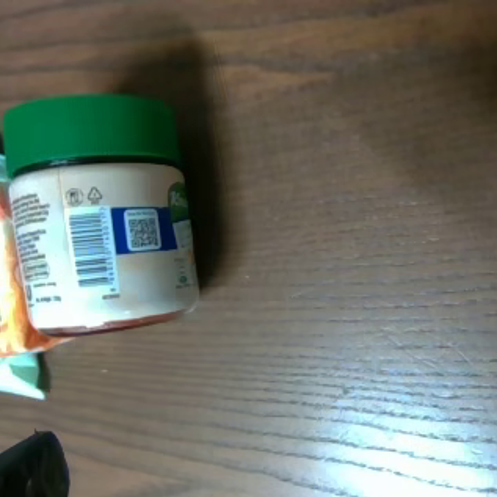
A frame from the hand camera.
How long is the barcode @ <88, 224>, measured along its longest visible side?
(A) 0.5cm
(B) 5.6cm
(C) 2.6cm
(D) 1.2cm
(C)
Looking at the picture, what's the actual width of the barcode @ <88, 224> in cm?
1.3cm
